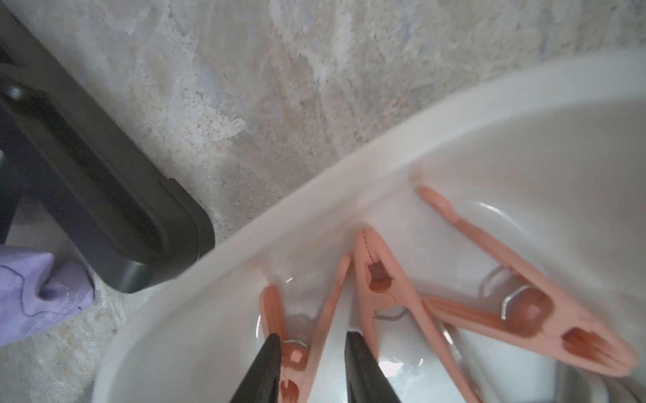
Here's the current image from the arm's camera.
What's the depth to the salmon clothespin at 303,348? approximately 10.8cm
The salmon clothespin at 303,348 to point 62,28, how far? approximately 22.9cm
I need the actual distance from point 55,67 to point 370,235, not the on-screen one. approximately 21.0cm
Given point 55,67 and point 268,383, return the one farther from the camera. point 55,67
